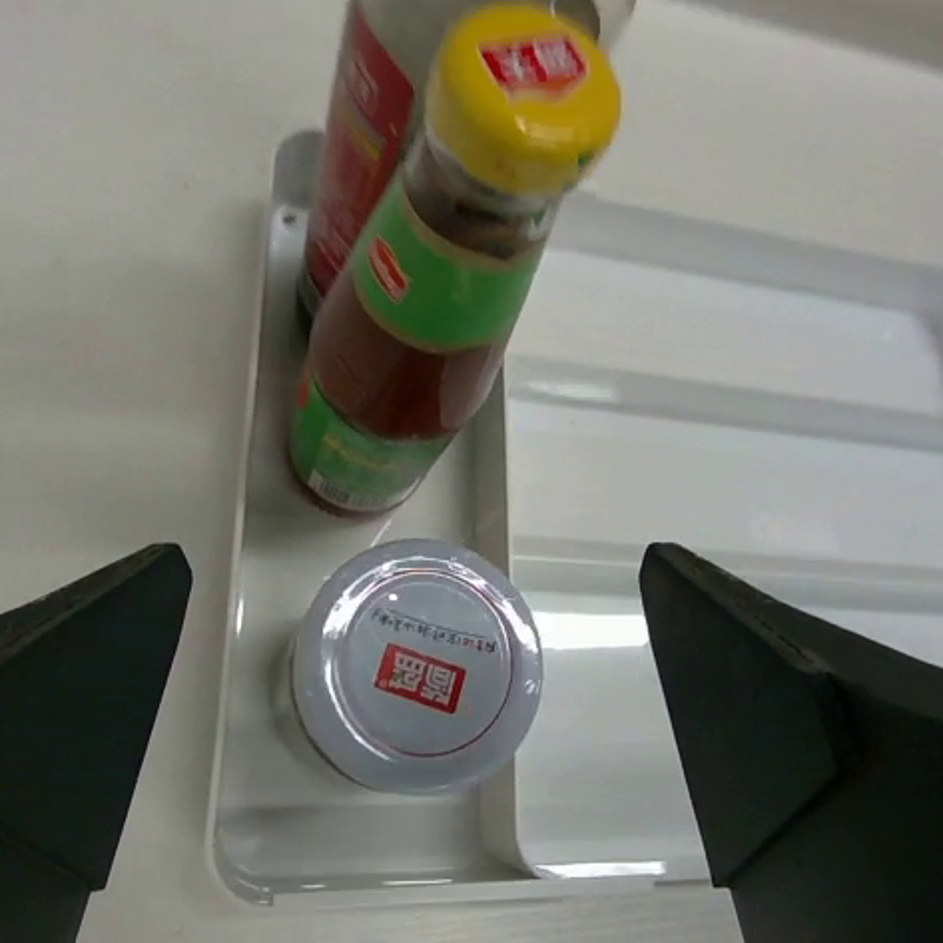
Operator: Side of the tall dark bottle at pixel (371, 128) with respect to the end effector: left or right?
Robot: left
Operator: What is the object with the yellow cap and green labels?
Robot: A sauce bottle
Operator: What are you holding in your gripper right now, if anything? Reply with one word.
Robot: Nothing
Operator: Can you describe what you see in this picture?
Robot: Two bottles and a jar with a silver-grey lid stand in the narrow left compartment of a white tray on a pale surface, with the dark gripper fingers at the left and right edges.
